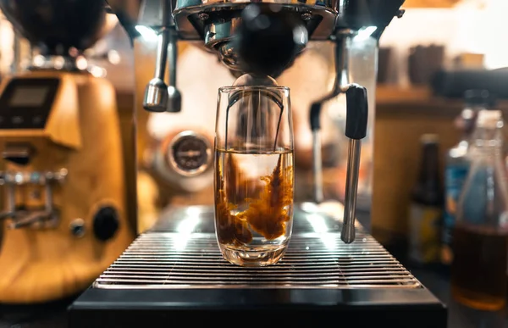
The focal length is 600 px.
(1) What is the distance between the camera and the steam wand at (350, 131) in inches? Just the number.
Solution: 17.6
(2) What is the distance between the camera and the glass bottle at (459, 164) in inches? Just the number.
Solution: 28.2
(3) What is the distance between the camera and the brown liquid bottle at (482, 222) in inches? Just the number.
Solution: 24.1
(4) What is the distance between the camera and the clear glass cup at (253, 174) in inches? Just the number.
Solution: 18.5
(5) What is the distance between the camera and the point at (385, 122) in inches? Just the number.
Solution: 29.6
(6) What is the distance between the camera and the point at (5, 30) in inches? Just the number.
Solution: 29.8
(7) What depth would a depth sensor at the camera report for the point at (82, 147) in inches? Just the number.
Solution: 25.0
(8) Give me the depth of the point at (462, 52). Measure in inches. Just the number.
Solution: 29.2
